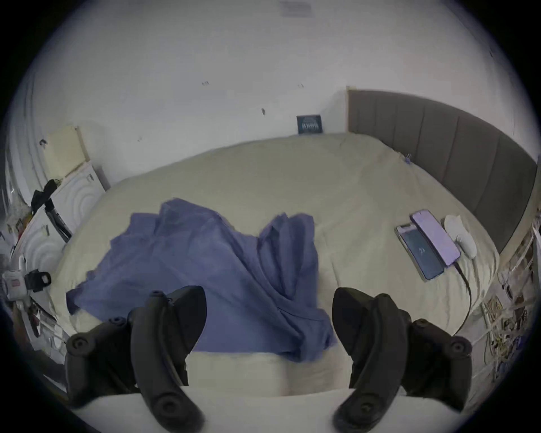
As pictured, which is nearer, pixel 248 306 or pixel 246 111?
pixel 248 306

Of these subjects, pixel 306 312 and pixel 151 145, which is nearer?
pixel 306 312

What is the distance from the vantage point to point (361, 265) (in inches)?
9.81

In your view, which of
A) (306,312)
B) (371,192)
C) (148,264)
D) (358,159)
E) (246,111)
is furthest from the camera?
(246,111)

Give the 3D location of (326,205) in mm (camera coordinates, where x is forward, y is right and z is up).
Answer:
(374, 136, 27)

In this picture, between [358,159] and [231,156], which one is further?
[231,156]

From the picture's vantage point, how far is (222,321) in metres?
0.198

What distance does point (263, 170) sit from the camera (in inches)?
22.62

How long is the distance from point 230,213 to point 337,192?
288mm

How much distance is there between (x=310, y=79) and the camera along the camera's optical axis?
2.590 feet

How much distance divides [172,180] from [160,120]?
2.064 feet

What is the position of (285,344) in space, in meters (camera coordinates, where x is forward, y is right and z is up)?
(0.167, 0.020, -0.167)

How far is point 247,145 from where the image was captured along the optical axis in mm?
917

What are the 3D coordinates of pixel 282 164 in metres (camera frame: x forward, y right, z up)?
(0.594, 0.047, 0.203)

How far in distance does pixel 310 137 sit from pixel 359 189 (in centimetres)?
63.9

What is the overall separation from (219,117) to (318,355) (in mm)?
1204

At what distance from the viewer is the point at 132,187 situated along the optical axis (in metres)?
0.775

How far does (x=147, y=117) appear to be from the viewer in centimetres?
78.7

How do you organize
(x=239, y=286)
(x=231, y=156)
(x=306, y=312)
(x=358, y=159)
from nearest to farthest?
(x=306, y=312) → (x=239, y=286) → (x=358, y=159) → (x=231, y=156)

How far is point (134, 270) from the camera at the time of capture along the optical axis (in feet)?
0.847

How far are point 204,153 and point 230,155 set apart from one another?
0.327 m

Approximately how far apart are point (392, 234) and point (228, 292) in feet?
1.125

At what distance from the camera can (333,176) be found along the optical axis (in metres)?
0.466
